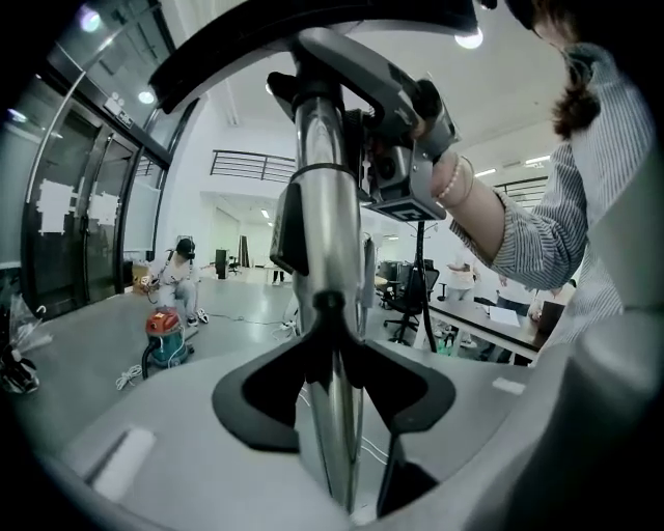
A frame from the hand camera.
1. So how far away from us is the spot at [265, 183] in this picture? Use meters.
It's 3.88 meters away.
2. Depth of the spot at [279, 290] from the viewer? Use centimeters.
373 centimeters or so.
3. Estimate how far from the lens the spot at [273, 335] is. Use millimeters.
The camera is 1682 millimeters from the spot at [273, 335].
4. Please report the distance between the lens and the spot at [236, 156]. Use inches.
Maybe 140 inches.
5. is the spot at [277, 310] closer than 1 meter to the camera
no
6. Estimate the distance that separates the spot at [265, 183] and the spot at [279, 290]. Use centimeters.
About 299 centimeters.
